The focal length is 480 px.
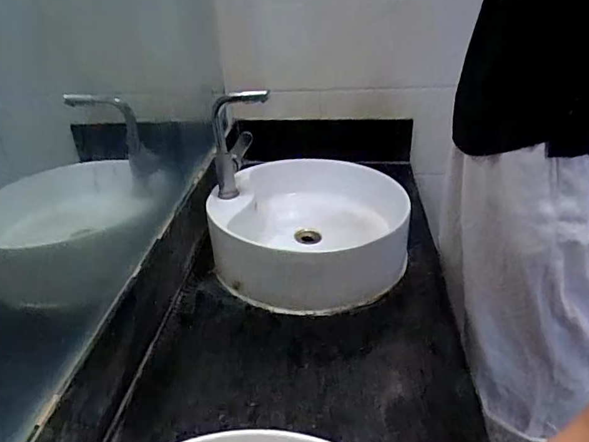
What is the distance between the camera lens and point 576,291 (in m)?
0.904

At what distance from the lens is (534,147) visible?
817 mm

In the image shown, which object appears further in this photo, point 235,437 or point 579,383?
point 579,383

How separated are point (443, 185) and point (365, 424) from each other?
72.1 cm

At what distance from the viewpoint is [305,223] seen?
1154mm

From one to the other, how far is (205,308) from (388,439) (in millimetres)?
447

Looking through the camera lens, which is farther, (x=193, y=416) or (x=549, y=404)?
(x=549, y=404)

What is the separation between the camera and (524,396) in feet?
3.633

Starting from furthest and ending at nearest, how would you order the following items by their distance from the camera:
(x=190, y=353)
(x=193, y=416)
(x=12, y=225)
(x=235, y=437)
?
(x=12, y=225) → (x=190, y=353) → (x=193, y=416) → (x=235, y=437)

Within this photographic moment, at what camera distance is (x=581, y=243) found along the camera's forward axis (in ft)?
2.790

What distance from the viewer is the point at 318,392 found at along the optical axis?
0.789 metres

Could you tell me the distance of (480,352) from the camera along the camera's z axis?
3.591 ft

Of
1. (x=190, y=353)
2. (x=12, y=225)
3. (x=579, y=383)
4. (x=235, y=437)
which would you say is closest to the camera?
(x=235, y=437)

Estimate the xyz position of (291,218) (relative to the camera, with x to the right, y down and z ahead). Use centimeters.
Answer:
(-0.8, -0.5, 117.2)

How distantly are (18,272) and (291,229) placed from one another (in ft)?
1.948

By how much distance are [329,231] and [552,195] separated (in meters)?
0.465

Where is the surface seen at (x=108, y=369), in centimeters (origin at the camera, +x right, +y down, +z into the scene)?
(-32.7, 26.2, 84.8)

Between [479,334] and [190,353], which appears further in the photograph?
[479,334]

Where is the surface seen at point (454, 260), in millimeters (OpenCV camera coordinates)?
(367, 91, 1108)

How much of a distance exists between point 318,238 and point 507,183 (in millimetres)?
446

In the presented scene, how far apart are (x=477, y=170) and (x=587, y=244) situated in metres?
0.228

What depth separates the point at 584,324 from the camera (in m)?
0.946

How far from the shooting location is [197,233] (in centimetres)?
108.8
